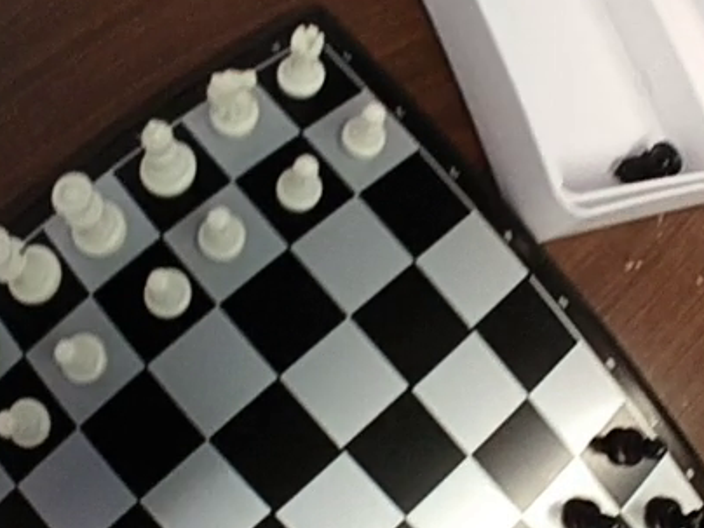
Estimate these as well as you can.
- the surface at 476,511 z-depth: 19.0 cm
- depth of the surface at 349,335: 19.8 cm
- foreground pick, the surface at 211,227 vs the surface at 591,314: the surface at 211,227
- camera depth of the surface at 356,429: 19.1 cm
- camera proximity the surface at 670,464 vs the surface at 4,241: the surface at 4,241
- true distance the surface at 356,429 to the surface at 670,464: 13.4 cm
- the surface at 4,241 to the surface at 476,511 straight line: 17.7 cm
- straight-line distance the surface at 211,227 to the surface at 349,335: 5.9 cm
